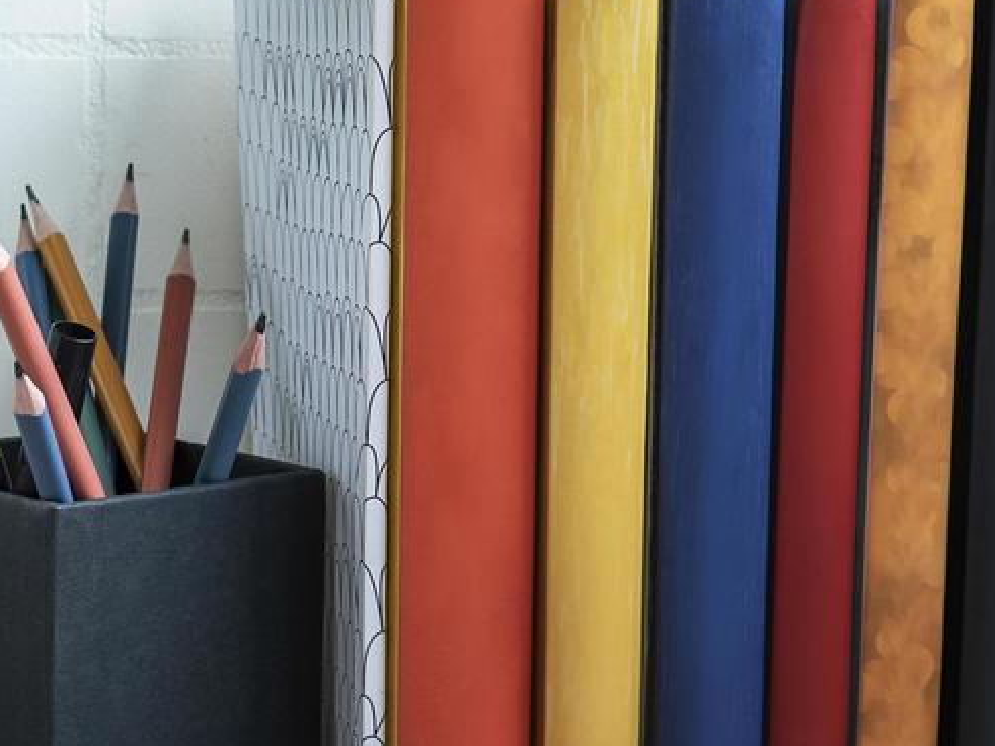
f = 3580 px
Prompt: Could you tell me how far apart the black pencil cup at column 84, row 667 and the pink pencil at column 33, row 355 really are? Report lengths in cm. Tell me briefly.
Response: Approximately 7.5 cm.

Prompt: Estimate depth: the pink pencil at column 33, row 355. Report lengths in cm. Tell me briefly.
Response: About 84.4 cm.

